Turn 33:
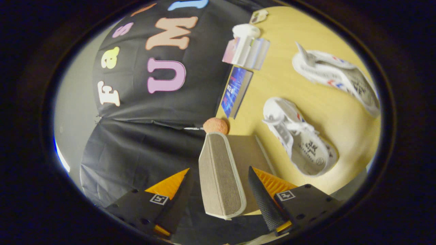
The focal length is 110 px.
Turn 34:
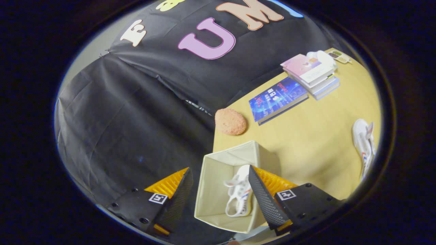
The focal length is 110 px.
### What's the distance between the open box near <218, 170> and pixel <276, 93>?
45.2 cm

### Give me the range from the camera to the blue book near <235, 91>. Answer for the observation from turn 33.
48.9 cm

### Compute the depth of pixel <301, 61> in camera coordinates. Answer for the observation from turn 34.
33.8 cm

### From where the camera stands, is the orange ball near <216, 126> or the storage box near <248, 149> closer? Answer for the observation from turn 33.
the storage box

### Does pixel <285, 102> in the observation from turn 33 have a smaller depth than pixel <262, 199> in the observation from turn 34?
no

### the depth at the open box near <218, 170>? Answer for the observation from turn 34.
36.2 cm

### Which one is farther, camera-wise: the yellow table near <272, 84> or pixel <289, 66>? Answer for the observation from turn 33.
the yellow table near <272, 84>

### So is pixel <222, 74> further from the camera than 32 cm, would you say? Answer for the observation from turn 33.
yes

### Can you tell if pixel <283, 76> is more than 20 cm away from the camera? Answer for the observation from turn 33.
yes

